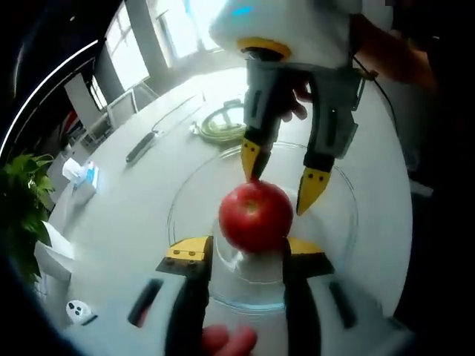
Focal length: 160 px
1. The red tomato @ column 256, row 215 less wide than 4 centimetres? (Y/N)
N
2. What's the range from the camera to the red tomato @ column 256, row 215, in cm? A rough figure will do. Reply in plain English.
The distance between the lens and the red tomato @ column 256, row 215 is 12 centimetres.
